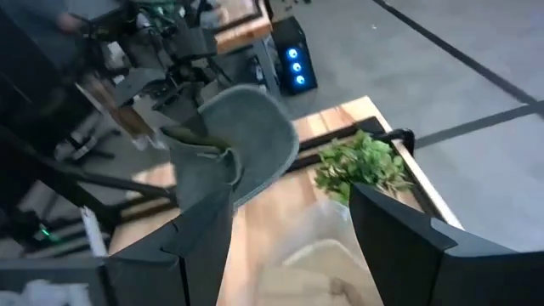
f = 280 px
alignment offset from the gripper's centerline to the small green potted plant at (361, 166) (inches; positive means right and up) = 5.7, -5.2
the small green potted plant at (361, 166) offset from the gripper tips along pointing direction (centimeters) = 33.6
